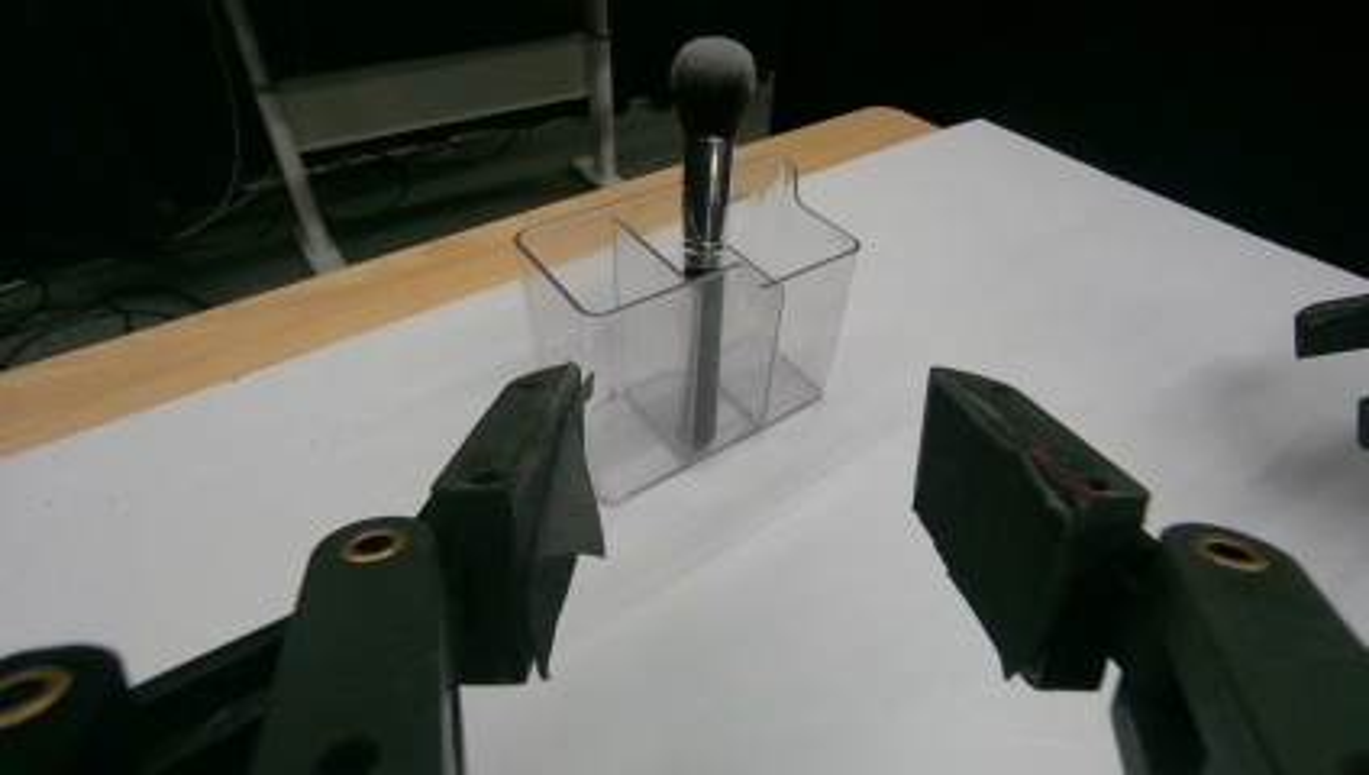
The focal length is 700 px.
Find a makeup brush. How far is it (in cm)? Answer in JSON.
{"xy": [715, 66], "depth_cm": 25.6}
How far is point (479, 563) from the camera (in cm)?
7.3
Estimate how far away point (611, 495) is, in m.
0.29
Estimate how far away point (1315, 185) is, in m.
0.69
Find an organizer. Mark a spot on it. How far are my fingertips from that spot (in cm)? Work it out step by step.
Where the fingertips would meet: at (744, 434), depth ≈ 11.4 cm
Organizer: at (624, 321), depth ≈ 23.3 cm
Forward = object depth − fingertip depth = 23.3 − 11.4 = 11.9 cm
Right of the fingertips ≈ -3.0 cm
Down from the fingertips ≈ -3.0 cm
Distance = √(forward² + right² + down²) = √(11.9² + (-3.0)² + (-3.0)²) = 12.6 cm
